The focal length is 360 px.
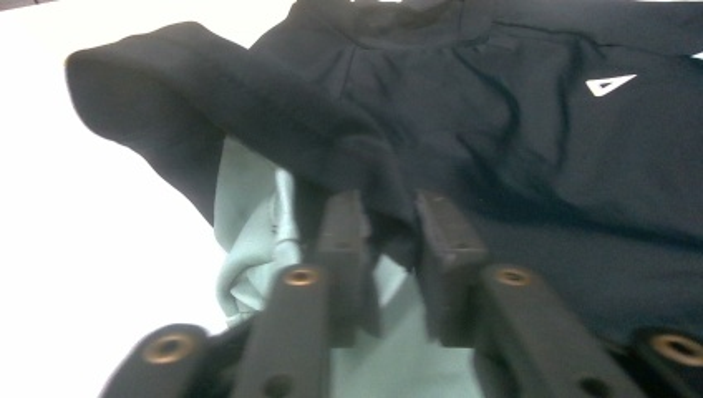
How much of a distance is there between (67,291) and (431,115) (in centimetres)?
17.6

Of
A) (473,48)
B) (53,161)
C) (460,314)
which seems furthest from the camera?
(473,48)

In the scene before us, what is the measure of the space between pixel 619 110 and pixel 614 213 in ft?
0.215

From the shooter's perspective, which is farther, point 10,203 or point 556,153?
point 556,153

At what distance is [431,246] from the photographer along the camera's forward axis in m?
0.080

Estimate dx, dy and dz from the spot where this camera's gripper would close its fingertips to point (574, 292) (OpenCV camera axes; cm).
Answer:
(8.0, 3.0, 3.0)

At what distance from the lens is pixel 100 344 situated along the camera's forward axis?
0.414 ft

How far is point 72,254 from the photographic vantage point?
140 millimetres

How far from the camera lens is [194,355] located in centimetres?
5.7

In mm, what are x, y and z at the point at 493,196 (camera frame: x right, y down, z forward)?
(67, -1, 171)

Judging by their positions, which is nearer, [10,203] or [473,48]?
[10,203]

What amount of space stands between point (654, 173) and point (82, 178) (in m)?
0.276

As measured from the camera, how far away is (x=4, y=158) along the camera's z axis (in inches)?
6.23

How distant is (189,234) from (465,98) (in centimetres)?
15.6

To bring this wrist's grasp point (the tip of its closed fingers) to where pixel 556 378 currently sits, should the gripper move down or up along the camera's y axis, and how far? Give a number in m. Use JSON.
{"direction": "down", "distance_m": 0.017}

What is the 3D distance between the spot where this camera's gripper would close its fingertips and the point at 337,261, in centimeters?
4.0

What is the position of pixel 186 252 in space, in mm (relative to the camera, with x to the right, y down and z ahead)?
(-68, 22, 147)

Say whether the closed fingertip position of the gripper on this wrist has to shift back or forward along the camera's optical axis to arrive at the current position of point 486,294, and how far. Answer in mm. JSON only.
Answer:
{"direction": "back", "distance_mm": 46}

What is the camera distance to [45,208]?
149 mm

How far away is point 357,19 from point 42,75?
0.176 meters

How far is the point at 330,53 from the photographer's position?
0.679 feet

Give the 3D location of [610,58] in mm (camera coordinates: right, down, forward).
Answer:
(167, -90, 230)

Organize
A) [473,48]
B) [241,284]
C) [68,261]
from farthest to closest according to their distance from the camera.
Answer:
[473,48]
[68,261]
[241,284]

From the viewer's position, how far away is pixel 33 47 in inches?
8.81

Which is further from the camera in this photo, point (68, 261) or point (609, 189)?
point (609, 189)

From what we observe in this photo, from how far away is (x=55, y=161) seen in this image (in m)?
0.161
